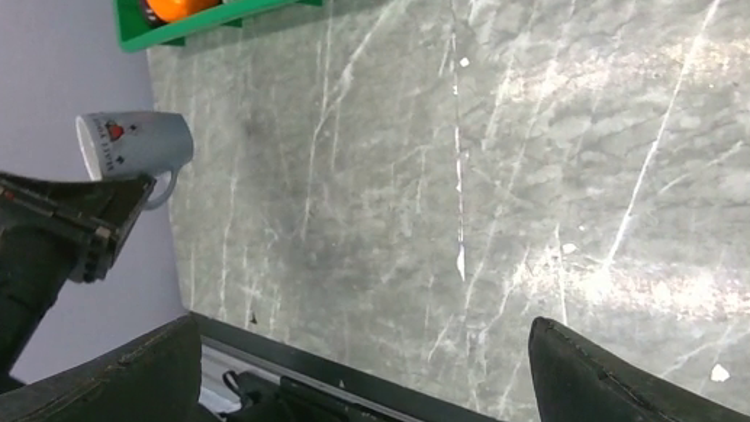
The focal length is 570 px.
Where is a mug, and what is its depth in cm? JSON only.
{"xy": [124, 144], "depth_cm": 50.0}
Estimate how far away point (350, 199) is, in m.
0.496
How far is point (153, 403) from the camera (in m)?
0.118
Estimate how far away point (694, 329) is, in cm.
30.8
